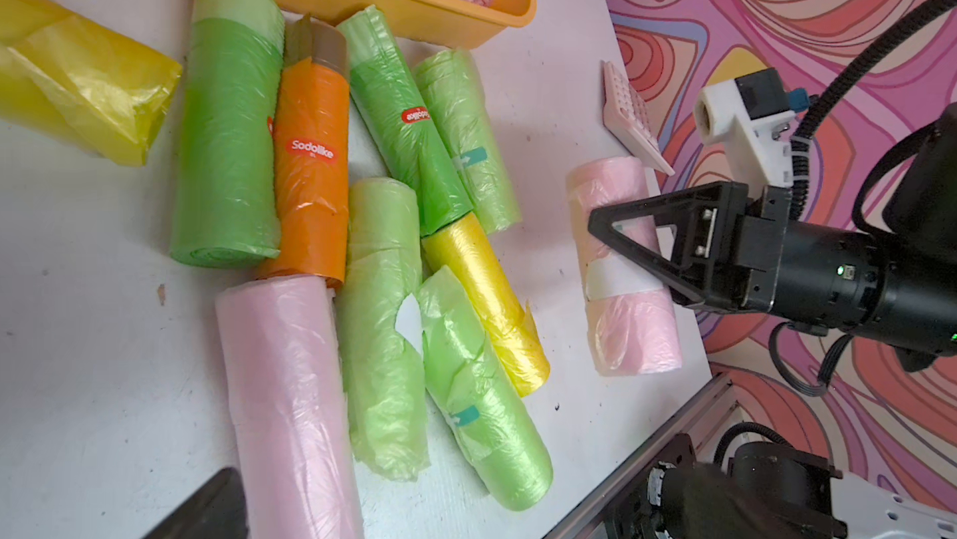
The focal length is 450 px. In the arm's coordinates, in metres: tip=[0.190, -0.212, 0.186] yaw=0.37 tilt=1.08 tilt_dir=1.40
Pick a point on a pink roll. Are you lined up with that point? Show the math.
Pink roll: at (288, 407)
Going straight down, the gripper lands at: (207, 460)
Offset right in the image ≈ 0.017 m
Offset up in the image ≈ 0.021 m
Image right, in the arm's axes = (cos(yaw), sin(yaw)) = (cos(0.37), sin(0.37)) = (0.932, 0.362)
Image up, in the arm's axes = (-sin(yaw), cos(yaw)) = (-0.362, 0.932)
Move = offset right × image right + offset up × image up = 0.017 × (0.932, 0.362) + 0.021 × (-0.362, 0.932) = (0.008, 0.026) m
Target = tip + move = (0.190, -0.212) + (0.008, 0.026) = (0.198, -0.186) m
Length of the move = √(0.008² + 0.026²) = 0.027 m
Lined up (within 0.02 m)? 0.027 ≥ 0.02, so no
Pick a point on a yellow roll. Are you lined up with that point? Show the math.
Yellow roll: at (456, 249)
Going straight down, the gripper lands at: (207, 460)
Offset right in the image ≈ 0.124 m
Offset up in the image ≈ 0.121 m
Image right, in the arm's axes = (cos(yaw), sin(yaw)) = (cos(0.37), sin(0.37)) = (0.932, 0.362)
Image up, in the arm's axes = (-sin(yaw), cos(yaw)) = (-0.362, 0.932)
Move = offset right × image right + offset up × image up = 0.124 × (0.932, 0.362) + 0.121 × (-0.362, 0.932) = (0.072, 0.158) m
Target = tip + move = (0.190, -0.212) + (0.072, 0.158) = (0.262, -0.054) m
Length of the move = √(0.072² + 0.158²) = 0.174 m
Lined up (within 0.02 m)? 0.174 ≥ 0.02, so no
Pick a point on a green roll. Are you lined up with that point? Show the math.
Green roll: at (469, 385)
Going straight down, the gripper lands at: (207, 460)
Offset right in the image ≈ 0.130 m
Offset up in the image ≈ 0.037 m
Image right, in the arm's axes = (cos(yaw), sin(yaw)) = (cos(0.37), sin(0.37)) = (0.932, 0.362)
Image up, in the arm's axes = (-sin(yaw), cos(yaw)) = (-0.362, 0.932)
Move = offset right × image right + offset up × image up = 0.130 × (0.932, 0.362) + 0.037 × (-0.362, 0.932) = (0.108, 0.082) m
Target = tip + move = (0.190, -0.212) + (0.108, 0.082) = (0.298, -0.130) m
Length of the move = √(0.108² + 0.082²) = 0.136 m
Lined up (within 0.02 m)? 0.136 ≥ 0.02, so no
